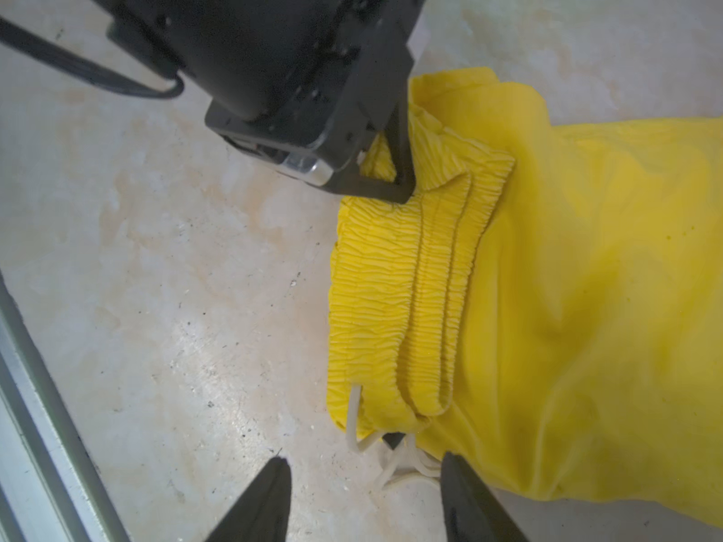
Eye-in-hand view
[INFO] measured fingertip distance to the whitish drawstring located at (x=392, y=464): 116 millimetres
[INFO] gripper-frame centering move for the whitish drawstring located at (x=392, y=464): 14 millimetres to the right; 97 millimetres down
